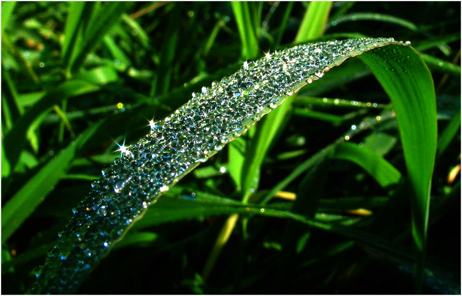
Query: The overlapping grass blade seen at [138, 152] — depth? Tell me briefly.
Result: Depth: 0.116 metres.
